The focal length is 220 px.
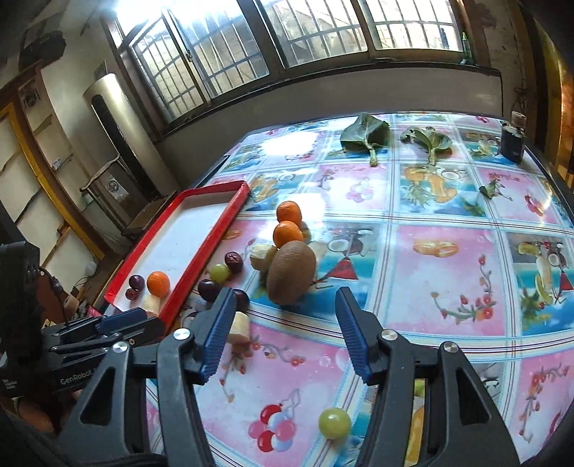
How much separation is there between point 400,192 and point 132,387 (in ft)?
1.036

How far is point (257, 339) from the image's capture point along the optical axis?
0.192 metres

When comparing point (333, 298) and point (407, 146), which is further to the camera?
point (407, 146)

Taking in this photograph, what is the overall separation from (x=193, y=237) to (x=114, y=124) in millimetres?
1746

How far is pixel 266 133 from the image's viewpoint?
1.936 feet

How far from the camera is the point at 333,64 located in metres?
0.968

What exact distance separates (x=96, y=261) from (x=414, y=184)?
2.268 m

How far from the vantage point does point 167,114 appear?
1656 millimetres

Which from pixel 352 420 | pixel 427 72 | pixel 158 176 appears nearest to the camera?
pixel 352 420

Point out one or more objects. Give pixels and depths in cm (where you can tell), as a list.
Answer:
- lone grape (334, 424)
- patterned fruit cloth (448, 273): 16.4 cm
- kiwi (291, 272): 18.8 cm

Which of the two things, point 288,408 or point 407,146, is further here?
point 407,146

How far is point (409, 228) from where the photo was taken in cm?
21.8

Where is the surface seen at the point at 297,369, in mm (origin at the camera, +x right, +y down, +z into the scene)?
(10, 110, 159)

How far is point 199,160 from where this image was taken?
170.1 centimetres

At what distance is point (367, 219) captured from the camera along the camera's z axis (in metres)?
0.249

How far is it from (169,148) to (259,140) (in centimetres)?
159.3

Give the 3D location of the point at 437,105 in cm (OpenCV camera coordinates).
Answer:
(80.9, -69.6, 79.9)

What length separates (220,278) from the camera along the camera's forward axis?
25.0 centimetres
